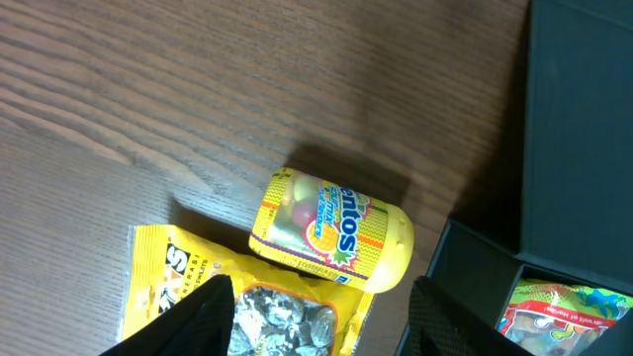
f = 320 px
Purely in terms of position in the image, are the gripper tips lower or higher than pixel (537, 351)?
higher
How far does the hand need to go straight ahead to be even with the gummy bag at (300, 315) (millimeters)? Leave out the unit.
80
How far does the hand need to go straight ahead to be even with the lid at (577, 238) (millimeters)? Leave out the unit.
64
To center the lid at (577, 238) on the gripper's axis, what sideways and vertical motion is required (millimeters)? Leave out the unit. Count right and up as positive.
(135, -28)
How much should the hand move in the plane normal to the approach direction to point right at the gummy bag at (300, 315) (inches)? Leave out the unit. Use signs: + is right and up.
(-0.5, -4.1)
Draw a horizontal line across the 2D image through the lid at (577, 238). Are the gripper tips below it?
yes
